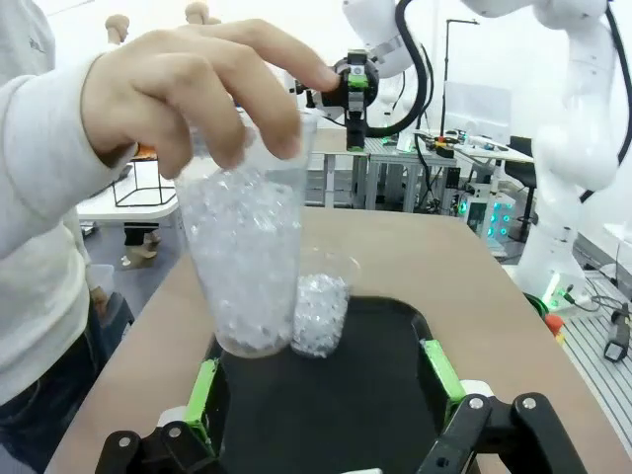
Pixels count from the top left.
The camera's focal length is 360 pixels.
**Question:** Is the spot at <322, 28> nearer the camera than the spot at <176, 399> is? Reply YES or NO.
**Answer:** NO

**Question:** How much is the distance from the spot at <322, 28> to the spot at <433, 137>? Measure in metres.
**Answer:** 2.03

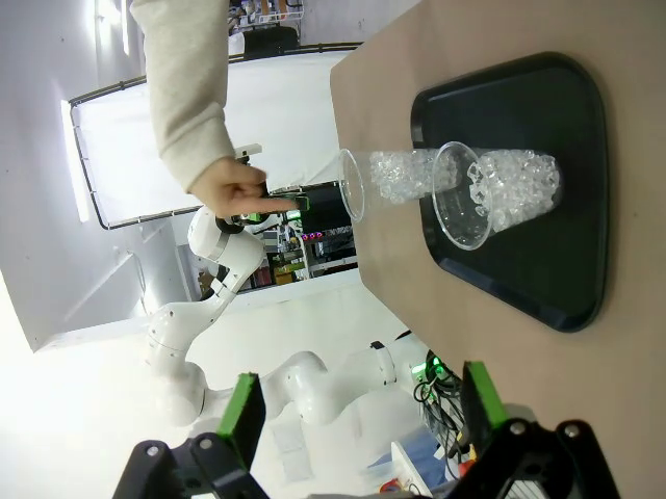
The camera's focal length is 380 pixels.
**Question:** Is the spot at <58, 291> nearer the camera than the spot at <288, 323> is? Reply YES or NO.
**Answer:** NO

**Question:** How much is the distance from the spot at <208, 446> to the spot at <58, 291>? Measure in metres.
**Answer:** 2.93

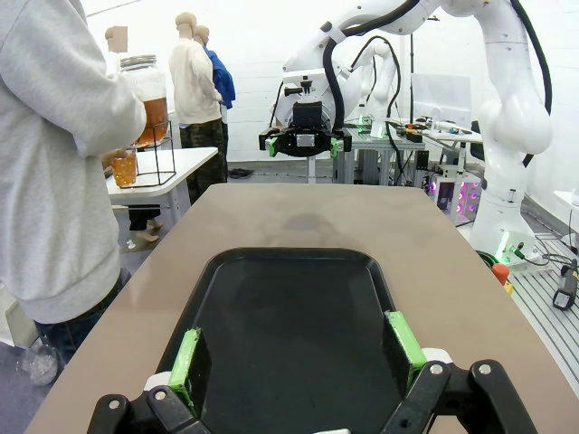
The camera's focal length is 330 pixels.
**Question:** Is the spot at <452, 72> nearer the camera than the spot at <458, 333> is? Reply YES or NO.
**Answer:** NO

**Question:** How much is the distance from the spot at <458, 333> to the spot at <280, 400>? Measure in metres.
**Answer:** 0.24

